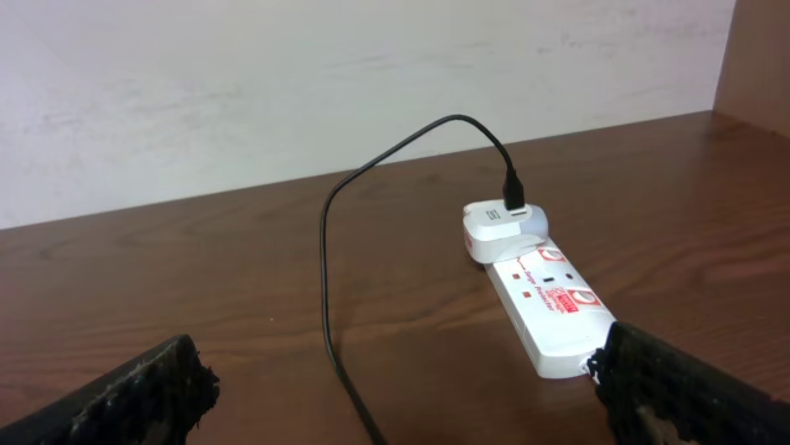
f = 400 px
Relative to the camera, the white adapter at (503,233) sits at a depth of 33 centimeters.
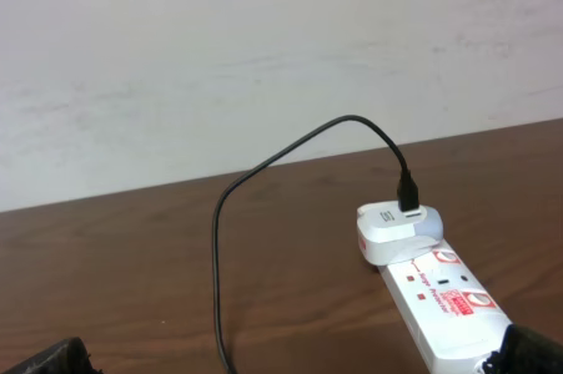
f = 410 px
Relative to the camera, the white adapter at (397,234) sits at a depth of 33 centimeters.
